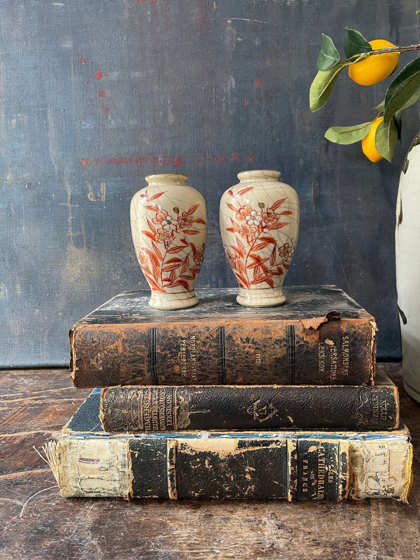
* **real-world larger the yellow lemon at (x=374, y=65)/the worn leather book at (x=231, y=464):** The worn leather book
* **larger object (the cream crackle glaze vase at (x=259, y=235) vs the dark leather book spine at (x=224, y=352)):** The dark leather book spine
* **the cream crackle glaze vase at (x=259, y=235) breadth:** 68mm
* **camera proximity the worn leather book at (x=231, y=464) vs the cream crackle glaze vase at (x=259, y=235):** The worn leather book
